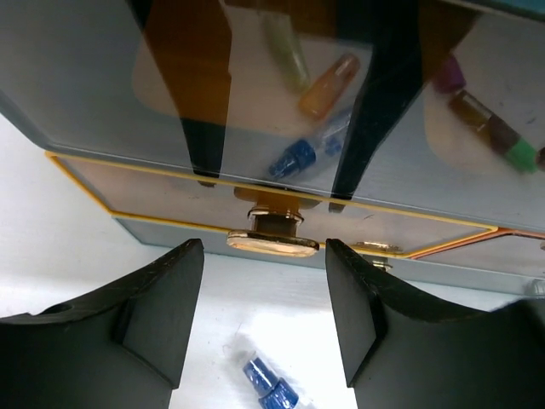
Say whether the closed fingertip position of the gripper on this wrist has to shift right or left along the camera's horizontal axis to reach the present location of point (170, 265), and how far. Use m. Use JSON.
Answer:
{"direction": "left", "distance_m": 0.028}

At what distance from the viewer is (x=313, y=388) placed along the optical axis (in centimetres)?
24.0

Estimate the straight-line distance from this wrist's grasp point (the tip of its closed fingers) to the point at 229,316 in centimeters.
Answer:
11.7

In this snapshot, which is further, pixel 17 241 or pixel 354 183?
pixel 17 241

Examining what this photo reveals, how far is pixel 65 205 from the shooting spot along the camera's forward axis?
0.812 ft

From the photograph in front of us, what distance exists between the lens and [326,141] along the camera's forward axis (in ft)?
0.29

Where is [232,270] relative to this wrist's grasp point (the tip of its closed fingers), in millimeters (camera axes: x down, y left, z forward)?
(31, 26, 106)

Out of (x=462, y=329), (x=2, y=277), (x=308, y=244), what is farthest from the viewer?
(x=2, y=277)

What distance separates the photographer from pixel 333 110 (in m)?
0.07

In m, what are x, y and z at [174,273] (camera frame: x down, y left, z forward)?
(0.021, 0.033, 0.108)

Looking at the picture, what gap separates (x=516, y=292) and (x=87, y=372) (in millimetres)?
328

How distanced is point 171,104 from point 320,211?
0.244 feet

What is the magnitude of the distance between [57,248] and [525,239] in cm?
28.3

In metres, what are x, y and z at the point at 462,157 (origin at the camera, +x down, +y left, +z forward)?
(-0.014, -0.050, 0.088)

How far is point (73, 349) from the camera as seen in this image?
0.06m

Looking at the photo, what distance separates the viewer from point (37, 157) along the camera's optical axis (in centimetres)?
25.5

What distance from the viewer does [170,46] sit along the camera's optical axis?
0.06 meters

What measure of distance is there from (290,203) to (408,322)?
7.9cm

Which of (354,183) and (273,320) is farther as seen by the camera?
(273,320)

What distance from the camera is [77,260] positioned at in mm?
238

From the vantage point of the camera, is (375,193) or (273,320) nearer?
(375,193)

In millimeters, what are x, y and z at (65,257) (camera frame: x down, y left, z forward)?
(35, 150, 237)

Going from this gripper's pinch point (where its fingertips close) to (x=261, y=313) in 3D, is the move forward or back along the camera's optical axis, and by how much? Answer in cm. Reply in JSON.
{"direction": "forward", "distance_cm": 10.0}

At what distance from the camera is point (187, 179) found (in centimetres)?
11.8

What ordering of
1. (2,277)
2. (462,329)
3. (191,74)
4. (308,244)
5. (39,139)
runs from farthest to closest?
(2,277) > (308,244) > (39,139) > (191,74) > (462,329)

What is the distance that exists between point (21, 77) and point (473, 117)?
0.10 m

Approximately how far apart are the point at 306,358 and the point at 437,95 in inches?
8.76
